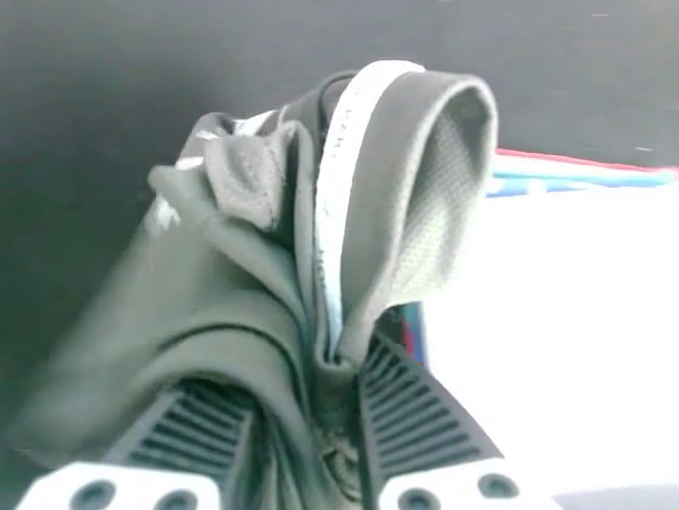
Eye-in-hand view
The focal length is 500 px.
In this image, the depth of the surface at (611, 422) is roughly 26.8 cm.
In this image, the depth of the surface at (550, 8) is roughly 34.5 cm.
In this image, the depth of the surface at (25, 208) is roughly 31.2 cm.
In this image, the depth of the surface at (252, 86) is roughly 32.9 cm.
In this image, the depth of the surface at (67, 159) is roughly 31.7 cm.
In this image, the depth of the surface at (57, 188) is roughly 31.5 cm.
